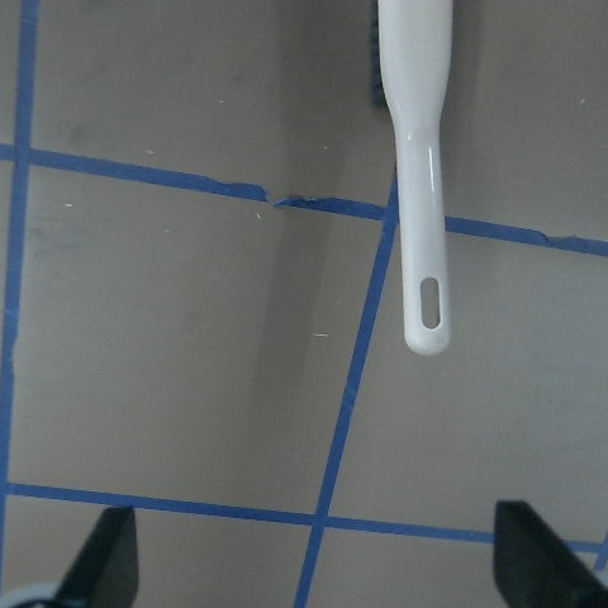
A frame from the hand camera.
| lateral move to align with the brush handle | Right: 6.5 cm |
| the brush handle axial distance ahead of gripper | 16.9 cm |
